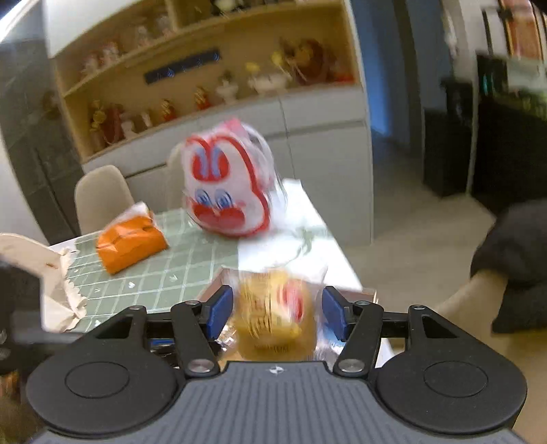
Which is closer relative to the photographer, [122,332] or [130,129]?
[122,332]

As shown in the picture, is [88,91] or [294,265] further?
[88,91]

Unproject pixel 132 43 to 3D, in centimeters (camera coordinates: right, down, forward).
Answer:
(-86.2, -113.4, 101.8)

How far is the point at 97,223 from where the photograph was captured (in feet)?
3.83

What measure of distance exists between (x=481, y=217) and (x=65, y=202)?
3.16 meters

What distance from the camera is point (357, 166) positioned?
130.8 cm

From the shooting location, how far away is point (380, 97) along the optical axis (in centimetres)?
262.5

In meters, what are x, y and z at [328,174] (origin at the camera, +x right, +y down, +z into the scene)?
(0.276, -0.317, 1.336)

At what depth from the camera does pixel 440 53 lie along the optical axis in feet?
4.84

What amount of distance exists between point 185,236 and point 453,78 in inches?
85.94

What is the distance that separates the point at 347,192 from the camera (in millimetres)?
1400

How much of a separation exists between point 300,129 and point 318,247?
0.96 meters

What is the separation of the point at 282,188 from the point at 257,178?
0.07m

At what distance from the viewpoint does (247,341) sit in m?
0.12

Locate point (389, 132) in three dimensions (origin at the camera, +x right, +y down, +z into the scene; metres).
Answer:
(1.490, -1.331, 2.968)

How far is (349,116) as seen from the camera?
1161 millimetres

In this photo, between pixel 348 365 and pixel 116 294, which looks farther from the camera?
pixel 116 294

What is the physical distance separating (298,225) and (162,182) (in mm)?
1100

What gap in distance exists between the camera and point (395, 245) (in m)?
1.55

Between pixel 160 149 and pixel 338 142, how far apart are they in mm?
941

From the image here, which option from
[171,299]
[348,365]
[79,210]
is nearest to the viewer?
[348,365]

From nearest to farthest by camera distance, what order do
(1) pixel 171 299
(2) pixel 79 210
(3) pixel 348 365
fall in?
(3) pixel 348 365 < (1) pixel 171 299 < (2) pixel 79 210

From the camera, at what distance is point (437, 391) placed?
4.2 cm
